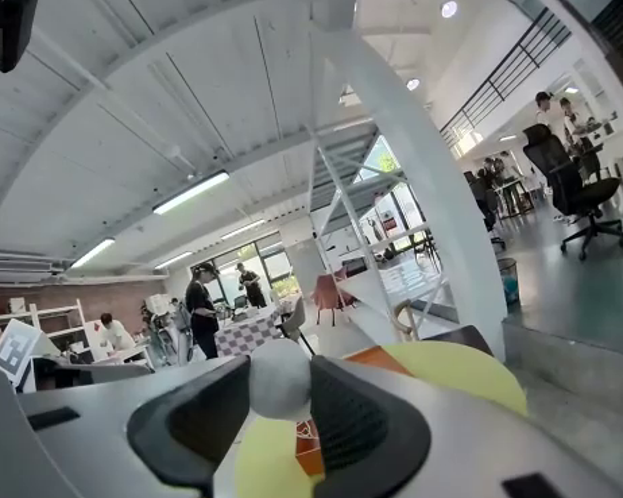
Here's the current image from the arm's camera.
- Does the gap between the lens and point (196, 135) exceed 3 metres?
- No.
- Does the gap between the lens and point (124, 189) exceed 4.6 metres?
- No.
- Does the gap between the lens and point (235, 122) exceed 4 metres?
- No.
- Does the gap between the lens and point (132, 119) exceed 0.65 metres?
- Yes.
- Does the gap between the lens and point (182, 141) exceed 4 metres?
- No.
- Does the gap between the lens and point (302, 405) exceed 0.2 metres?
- No.
